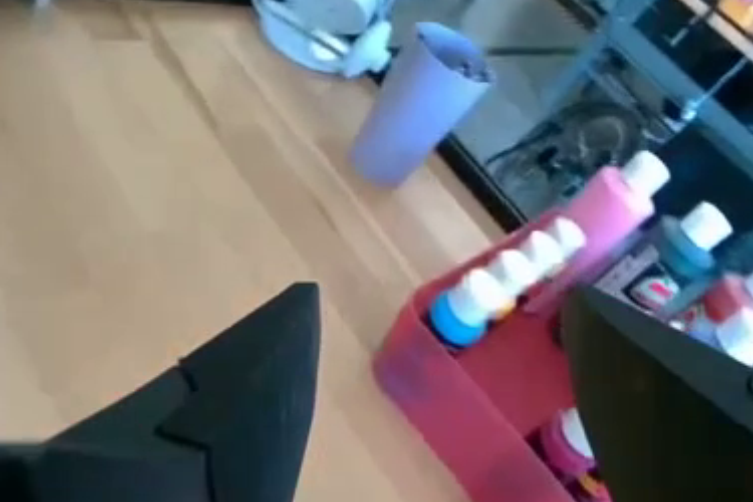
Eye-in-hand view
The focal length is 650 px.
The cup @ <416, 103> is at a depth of 51.9cm.
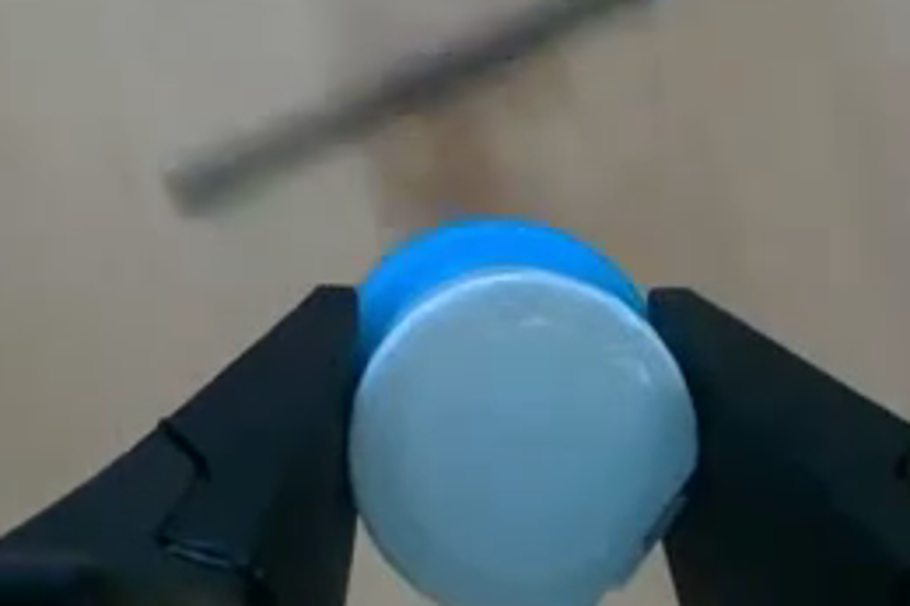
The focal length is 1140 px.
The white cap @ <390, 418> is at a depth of 8.5cm.
